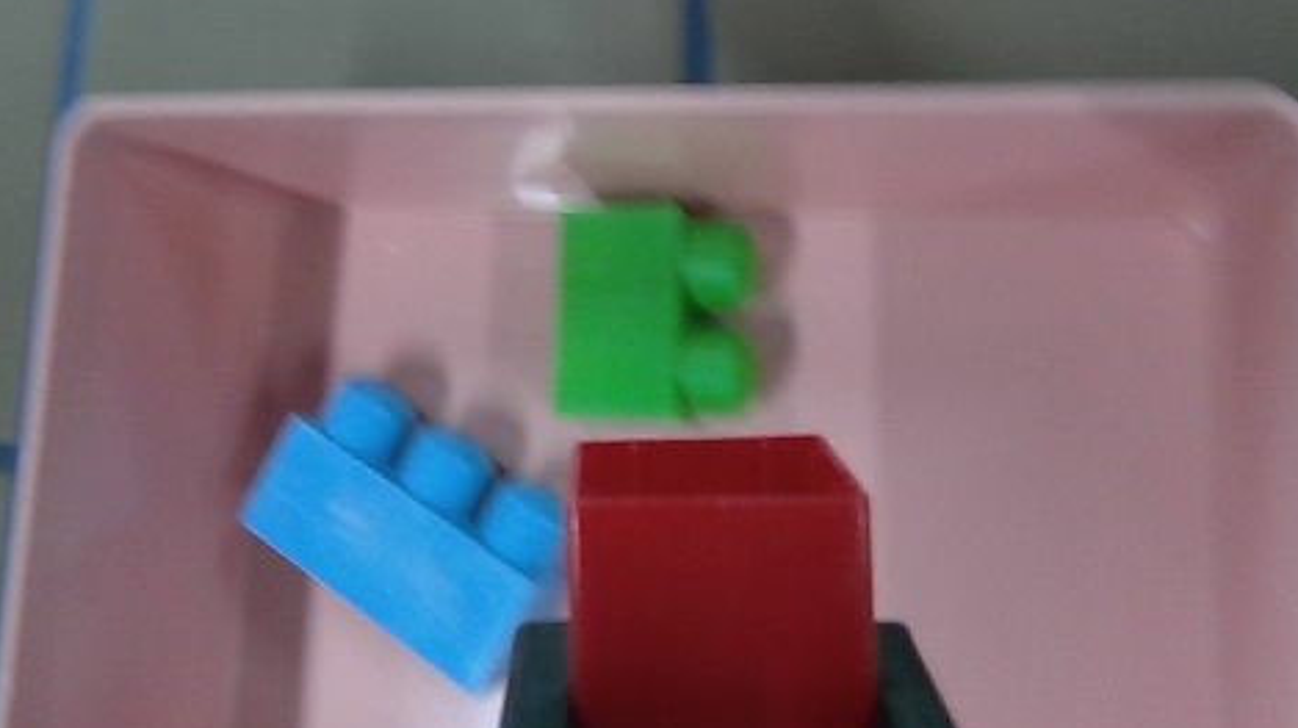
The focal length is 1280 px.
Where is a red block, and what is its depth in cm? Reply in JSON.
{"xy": [718, 582], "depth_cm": 13.4}
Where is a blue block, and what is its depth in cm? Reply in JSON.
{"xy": [441, 552], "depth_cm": 38.7}
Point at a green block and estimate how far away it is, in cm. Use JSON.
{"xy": [646, 352], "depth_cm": 37.9}
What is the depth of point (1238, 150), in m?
0.306
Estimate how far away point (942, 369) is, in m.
0.383
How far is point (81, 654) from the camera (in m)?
0.362
